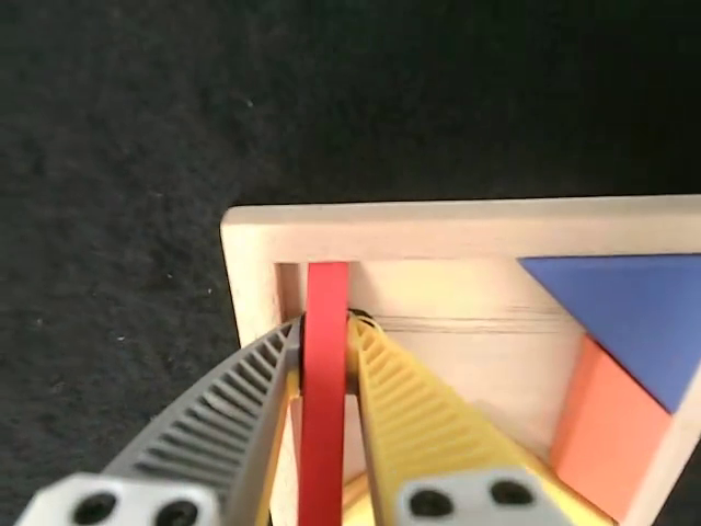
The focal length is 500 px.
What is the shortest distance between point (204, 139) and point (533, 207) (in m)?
0.070

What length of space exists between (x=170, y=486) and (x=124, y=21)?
0.267ft

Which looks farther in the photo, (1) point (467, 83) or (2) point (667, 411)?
(2) point (667, 411)

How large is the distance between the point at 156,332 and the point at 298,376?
0.134 feet

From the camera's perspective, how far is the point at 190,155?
0.105 m

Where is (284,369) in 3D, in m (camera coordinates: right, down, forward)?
(-0.012, 0.025, 0.108)

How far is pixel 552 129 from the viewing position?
10.0 centimetres

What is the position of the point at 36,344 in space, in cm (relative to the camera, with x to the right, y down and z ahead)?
(-8.0, 2.3, 13.2)

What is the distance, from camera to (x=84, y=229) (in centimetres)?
11.6

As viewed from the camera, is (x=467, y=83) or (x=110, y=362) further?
(x=110, y=362)

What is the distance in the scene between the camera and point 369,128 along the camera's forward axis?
0.101 metres

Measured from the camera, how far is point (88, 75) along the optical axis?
0.099m

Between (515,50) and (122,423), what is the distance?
0.142 meters

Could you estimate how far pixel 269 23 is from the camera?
3.60 inches

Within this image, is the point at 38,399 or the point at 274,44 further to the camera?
the point at 38,399

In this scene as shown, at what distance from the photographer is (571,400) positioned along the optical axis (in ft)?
0.441

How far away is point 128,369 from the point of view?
13.7 centimetres

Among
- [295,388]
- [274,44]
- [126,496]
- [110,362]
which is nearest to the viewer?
[126,496]

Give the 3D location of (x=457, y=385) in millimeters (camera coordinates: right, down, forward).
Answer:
(32, 35, 136)

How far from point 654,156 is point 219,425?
101 mm

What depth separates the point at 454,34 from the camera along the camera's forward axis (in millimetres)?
92

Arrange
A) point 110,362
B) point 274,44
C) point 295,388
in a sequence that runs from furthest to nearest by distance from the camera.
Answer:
1. point 110,362
2. point 295,388
3. point 274,44
